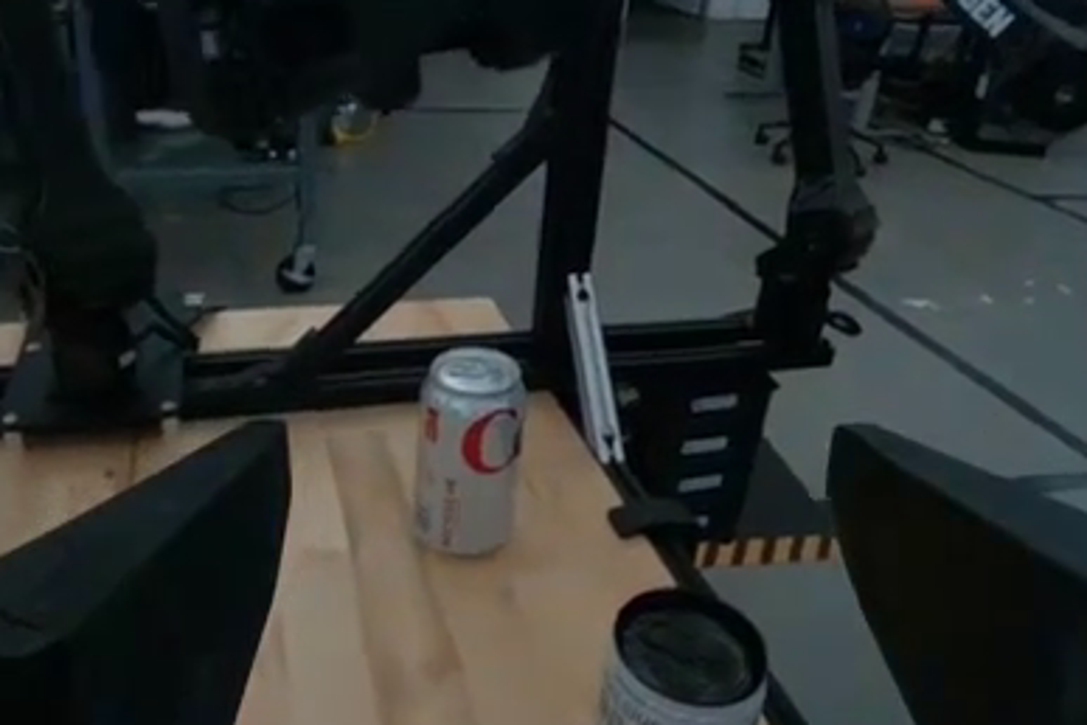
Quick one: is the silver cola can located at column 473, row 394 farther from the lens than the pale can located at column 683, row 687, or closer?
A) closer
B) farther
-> B
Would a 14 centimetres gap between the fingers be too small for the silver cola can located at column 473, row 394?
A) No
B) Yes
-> A
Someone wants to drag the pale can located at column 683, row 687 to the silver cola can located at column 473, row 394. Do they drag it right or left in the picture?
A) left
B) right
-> A
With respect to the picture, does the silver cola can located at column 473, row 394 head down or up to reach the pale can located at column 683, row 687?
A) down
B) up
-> A
